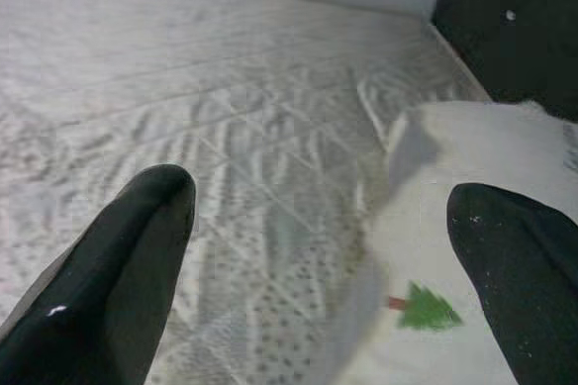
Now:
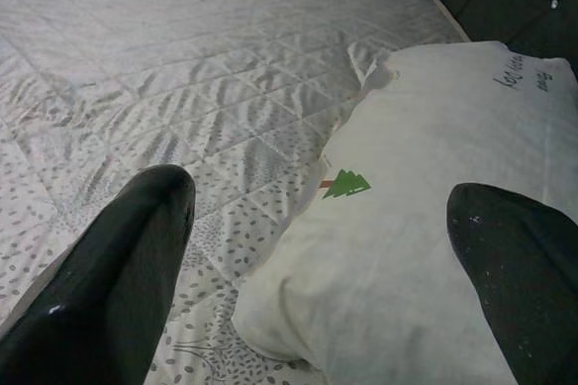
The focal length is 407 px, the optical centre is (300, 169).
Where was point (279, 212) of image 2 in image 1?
[314, 307]
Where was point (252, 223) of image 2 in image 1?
[284, 323]
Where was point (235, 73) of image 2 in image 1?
[241, 114]
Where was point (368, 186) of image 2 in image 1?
[460, 321]
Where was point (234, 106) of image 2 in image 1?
[244, 158]
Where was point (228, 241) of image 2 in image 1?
[257, 352]
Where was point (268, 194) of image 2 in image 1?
[297, 281]
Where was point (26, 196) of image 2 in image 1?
out of view
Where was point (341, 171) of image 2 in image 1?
[412, 285]
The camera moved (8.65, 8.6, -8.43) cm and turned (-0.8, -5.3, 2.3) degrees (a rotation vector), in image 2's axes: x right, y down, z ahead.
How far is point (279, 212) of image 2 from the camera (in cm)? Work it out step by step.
In image 1: (314, 307)
Lens distortion: small
Corrected for the turn = (314, 307) rotated by (0.8, 5.3, -2.3) degrees = (357, 300)
Disparity in y = 300 - 212 = 88 px
Pixels from centre = 300 - 169 = 131 px
Depth = (focal length * move down - pixels from centre * move ahead) / disparity = (407 * 8.6 - 131 * (-8.43)) / 88 = (3500.2 - (-1104.33)) / 88 = 4604.53 / 88 = 52.3 cm
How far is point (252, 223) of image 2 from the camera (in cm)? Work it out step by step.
In image 1: (284, 323)
Lens distortion: small
Corrected for the turn = (284, 323) rotated by (0.8, 5.3, -2.3) degrees = (328, 316)
Disparity in y = 316 - 223 = 93 px
Pixels from centre = 316 - 169 = 147 px
Depth = (focal length * move down - pixels from centre * move ahead) / disparity = (407 * 8.6 - 147 * (-8.43)) / 93 = (3500.2 - (-1239.21)) / 93 = 4739.41 / 93 = 51.0 cm
